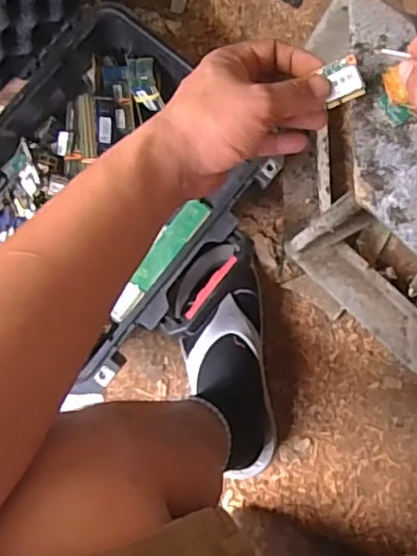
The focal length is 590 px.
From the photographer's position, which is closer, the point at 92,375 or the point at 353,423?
the point at 92,375

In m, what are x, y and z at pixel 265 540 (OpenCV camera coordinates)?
(0.072, 0.320, 0.756)

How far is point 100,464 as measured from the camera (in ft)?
0.948

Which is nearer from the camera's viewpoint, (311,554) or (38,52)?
(38,52)

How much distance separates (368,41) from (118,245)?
0.221 metres

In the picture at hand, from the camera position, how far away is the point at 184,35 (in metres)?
0.760

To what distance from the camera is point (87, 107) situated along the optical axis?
707mm

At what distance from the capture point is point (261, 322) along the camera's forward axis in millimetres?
741

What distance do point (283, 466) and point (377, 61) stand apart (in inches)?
21.13

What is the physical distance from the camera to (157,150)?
0.316 meters

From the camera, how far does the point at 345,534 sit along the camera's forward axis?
0.750 m

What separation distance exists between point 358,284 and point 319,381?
0.449 ft

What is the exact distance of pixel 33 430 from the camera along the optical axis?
0.918 feet

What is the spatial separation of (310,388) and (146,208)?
1.638 feet

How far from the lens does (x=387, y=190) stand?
37.8 cm

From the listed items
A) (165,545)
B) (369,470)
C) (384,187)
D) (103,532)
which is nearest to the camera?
(103,532)

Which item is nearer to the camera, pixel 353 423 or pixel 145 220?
pixel 145 220

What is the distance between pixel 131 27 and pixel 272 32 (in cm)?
19.0

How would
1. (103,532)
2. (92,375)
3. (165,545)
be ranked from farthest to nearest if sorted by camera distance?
(92,375) > (165,545) > (103,532)

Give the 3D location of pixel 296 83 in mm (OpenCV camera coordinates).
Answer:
(54, -120, 351)

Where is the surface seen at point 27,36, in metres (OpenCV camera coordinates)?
(-0.195, -0.262, 0.634)

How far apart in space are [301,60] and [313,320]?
0.436 m

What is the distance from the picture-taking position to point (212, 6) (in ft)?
2.471
